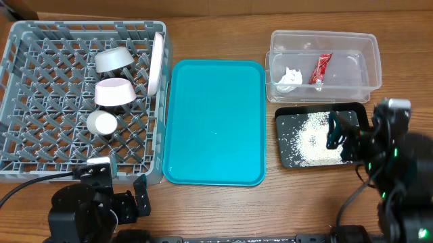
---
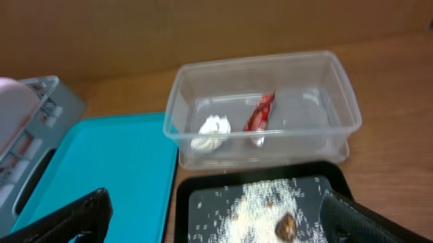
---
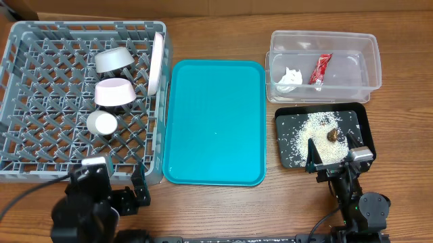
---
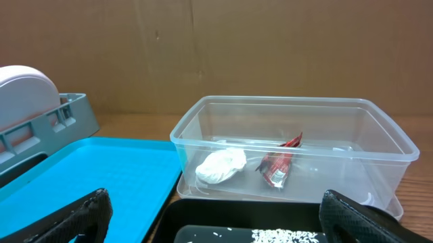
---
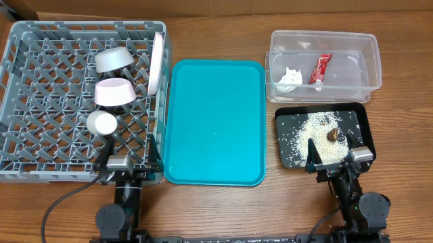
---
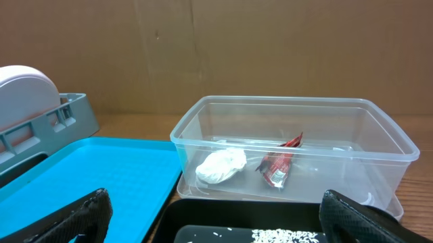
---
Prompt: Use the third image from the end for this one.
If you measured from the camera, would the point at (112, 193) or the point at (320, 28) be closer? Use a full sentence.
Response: The point at (112, 193) and the point at (320, 28) differ in depth, and the closer of them is the point at (112, 193).

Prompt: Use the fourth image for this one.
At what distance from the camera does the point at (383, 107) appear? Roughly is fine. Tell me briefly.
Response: The depth of the point at (383, 107) is 0.56 m.

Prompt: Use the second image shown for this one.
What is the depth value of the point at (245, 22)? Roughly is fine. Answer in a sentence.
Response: The distance between the camera and the point at (245, 22) comes out to 0.55 m.

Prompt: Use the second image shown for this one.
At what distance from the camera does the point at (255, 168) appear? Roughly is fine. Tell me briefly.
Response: The point at (255, 168) is at a depth of 0.41 m.

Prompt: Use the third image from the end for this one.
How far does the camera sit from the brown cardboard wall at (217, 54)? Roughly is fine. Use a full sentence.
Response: From the lens, the brown cardboard wall at (217, 54) is about 0.57 m away.

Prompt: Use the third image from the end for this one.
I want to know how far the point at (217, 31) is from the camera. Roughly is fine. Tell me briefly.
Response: The depth at the point at (217, 31) is 0.55 m.

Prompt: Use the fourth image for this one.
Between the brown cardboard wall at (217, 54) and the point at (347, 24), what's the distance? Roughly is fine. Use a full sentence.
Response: The actual distance between the brown cardboard wall at (217, 54) and the point at (347, 24) is close to 0.31 m.

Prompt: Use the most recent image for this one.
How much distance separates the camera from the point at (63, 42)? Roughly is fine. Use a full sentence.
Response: The distance between the lens and the point at (63, 42) is 0.64 m.

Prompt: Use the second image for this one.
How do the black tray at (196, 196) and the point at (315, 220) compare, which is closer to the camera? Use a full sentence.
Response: Depth-wise, of the black tray at (196, 196) and the point at (315, 220), the nearer is the point at (315, 220).

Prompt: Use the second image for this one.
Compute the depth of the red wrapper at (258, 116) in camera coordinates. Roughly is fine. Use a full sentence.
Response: The red wrapper at (258, 116) has a depth from the camera of 0.46 m.

